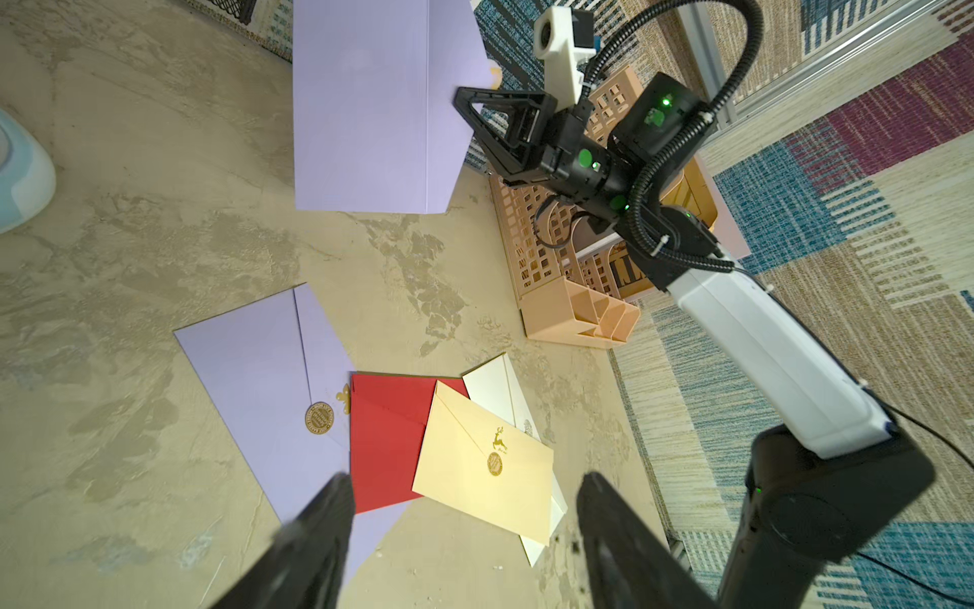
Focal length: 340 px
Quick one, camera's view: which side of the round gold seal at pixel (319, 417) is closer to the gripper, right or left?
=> right
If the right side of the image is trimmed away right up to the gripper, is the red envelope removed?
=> no
